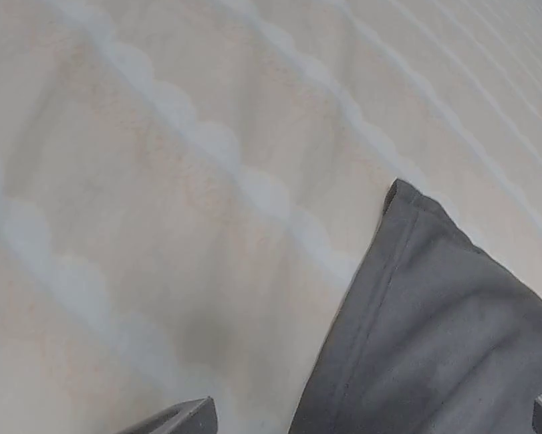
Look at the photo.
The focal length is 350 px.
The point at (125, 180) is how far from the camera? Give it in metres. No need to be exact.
0.14
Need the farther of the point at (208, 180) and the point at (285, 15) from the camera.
point at (285, 15)
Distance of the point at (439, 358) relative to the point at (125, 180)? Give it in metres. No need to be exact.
0.15
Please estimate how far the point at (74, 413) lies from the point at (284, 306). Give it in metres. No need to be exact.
0.08
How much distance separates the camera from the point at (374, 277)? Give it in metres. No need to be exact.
0.15
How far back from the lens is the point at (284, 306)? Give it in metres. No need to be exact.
0.14
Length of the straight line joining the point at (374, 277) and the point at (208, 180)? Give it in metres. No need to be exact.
0.08
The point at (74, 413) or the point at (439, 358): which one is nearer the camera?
point at (74, 413)
